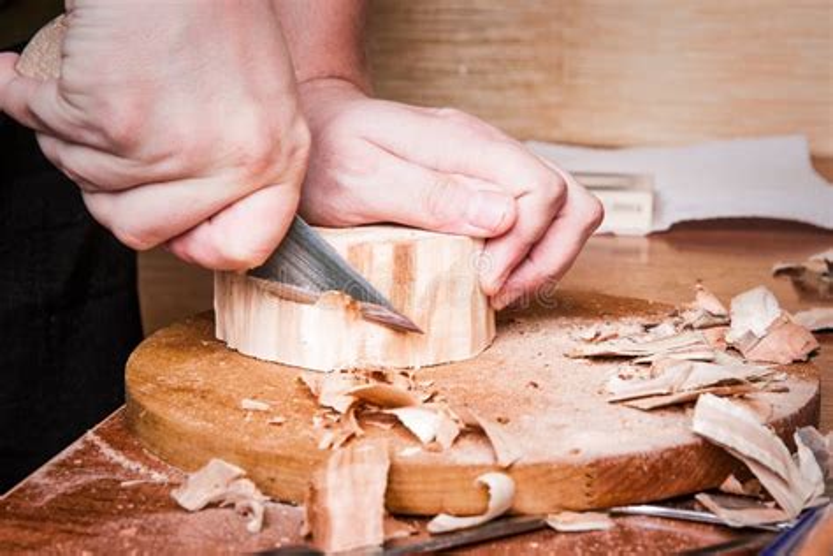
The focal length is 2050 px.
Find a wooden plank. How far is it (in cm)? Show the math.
Pixel: (489, 387)
Edge pixels: (130, 409), (816, 419)
Span in the image = sqrt((816 - 130)**2 + (419 - 409)**2) = 686 px
Physical span ~ 24.6 cm
Depth = focal length * physical span / span in the image = 2050 * 24.6 / 686 = 73.5 cm
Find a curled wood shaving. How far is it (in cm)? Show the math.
Pixel: (642, 345)
Edge pixels: (568, 354), (705, 342)
Span in the image = sqrt((705 - 568)**2 + (354 - 342)**2) = 138 px
Physical span ~ 5.5 cm
Depth = focal length * physical span / span in the image = 2050 * 5.5 / 138 = 81.7 cm
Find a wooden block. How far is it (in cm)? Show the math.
Pixel: (341, 324)
Edge pixels: (218, 328), (482, 292)
Span in the image = sqrt((482 - 218)**2 + (328 - 292)**2) = 266 px
Physical span ~ 10.4 cm
Depth = focal length * physical span / span in the image = 2050 * 10.4 / 266 = 80.2 cm
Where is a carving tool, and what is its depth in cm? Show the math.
Pixel: (296, 248)
Edge pixels: (28, 44), (419, 329)
Span in the image = sqrt((419 - 28)**2 + (329 - 44)**2) = 484 px
Physical span ~ 18.6 cm
Depth = focal length * physical span / span in the image = 2050 * 18.6 / 484 = 78.8 cm
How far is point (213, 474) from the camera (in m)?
0.711
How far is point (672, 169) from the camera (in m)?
1.224
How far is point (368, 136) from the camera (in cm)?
85.1
